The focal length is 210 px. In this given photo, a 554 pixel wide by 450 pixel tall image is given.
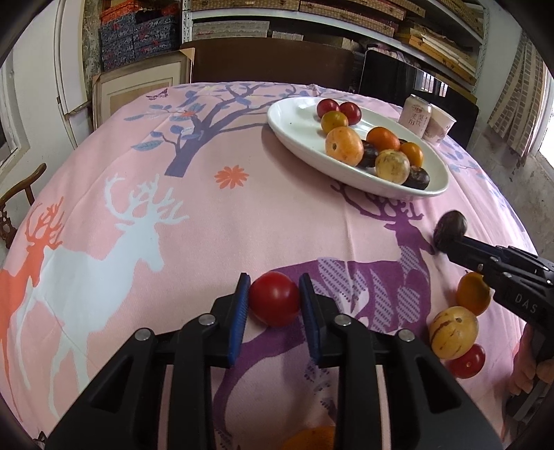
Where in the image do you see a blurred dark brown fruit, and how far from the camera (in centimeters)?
(450, 227), 14.2 centimeters

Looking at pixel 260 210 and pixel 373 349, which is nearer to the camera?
pixel 373 349

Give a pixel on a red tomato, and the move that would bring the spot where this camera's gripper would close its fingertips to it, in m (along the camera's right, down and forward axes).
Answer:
(275,298), offset (0.001, 0.000, -0.028)

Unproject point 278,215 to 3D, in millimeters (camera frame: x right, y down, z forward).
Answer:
(4, -10, 173)

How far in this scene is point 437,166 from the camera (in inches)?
8.95

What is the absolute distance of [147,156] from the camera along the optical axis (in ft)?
0.71

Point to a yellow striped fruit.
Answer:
[454, 332]

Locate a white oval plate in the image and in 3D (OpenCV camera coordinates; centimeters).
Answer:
(298, 128), at (3.4, -13.9, 27.2)

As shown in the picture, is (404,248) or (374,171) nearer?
(404,248)

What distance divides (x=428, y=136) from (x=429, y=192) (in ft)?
1.10

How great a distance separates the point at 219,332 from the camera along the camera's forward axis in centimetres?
7.2

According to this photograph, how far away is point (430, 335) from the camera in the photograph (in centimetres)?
10.4

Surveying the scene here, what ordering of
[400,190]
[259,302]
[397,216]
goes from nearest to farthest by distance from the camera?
[259,302]
[400,190]
[397,216]

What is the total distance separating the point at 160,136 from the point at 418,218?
0.34 m

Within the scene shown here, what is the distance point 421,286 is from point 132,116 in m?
0.49

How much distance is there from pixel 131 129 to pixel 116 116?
0.380 ft

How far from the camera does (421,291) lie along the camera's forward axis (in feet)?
0.45

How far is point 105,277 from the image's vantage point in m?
0.12

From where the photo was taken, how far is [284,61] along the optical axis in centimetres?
82.9

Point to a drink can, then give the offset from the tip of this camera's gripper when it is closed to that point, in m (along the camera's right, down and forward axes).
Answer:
(414,116), offset (0.294, -0.269, 0.197)

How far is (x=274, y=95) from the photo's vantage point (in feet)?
1.25

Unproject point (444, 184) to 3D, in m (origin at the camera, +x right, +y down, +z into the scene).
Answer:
(0.200, -0.052, 0.187)
